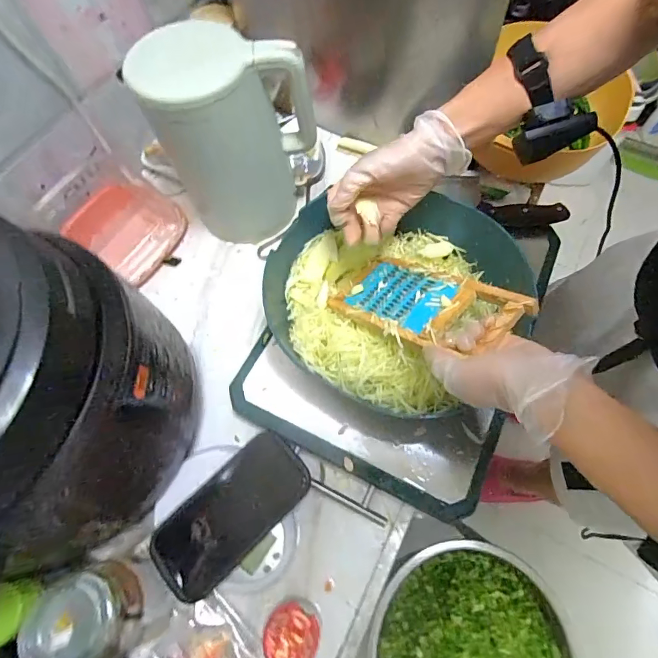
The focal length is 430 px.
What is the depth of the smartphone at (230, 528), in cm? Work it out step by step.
Opposite edges: (163, 580), (293, 450)
Actual span across the view: about 19.0 cm
Apparent span = sqrt((293 - 163)^2 + (580 - 450)^2) = 184 px
Depth = focal length * actual span / apparent span = 430 * 19.0 / 184 = 44.4 cm
